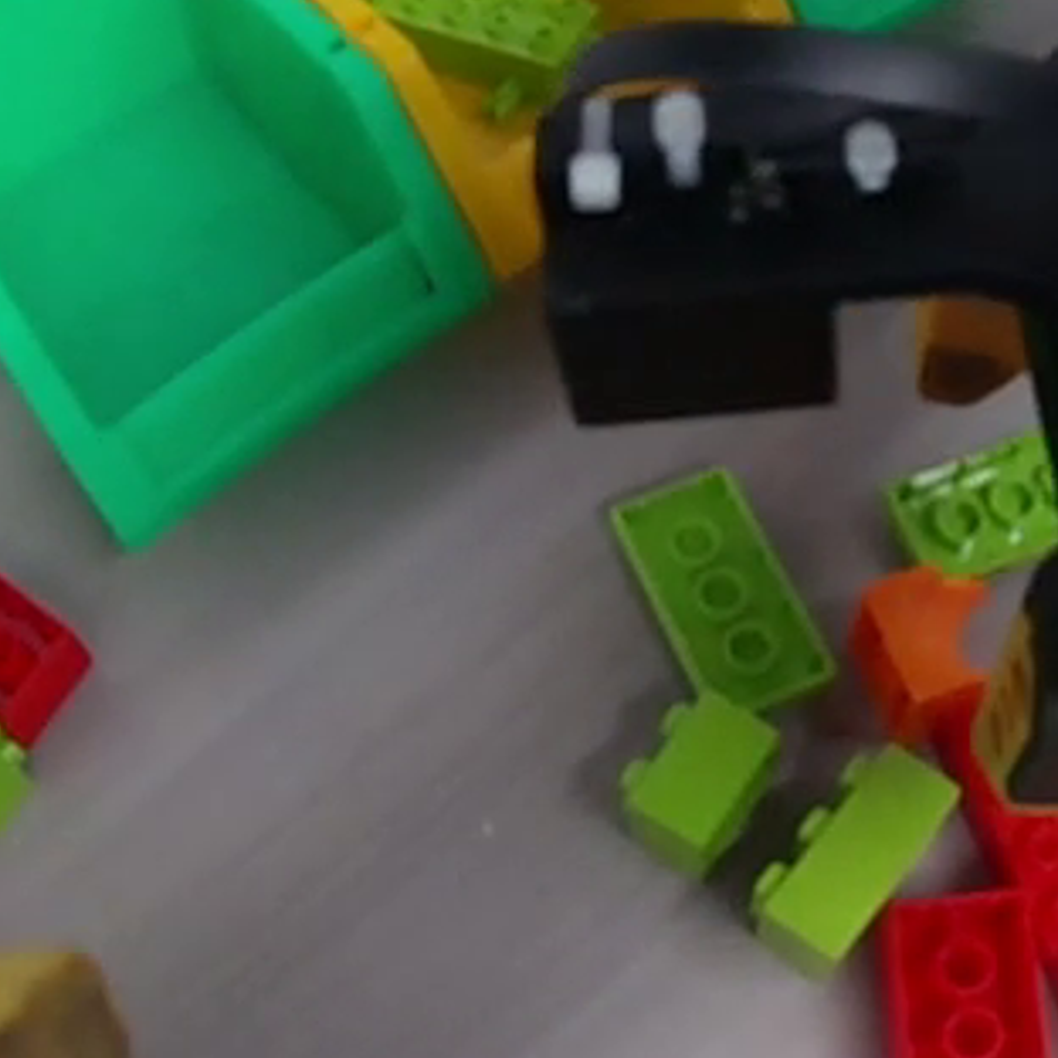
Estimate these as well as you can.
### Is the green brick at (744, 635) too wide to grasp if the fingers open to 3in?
No

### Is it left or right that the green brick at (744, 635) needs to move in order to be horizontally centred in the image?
Left

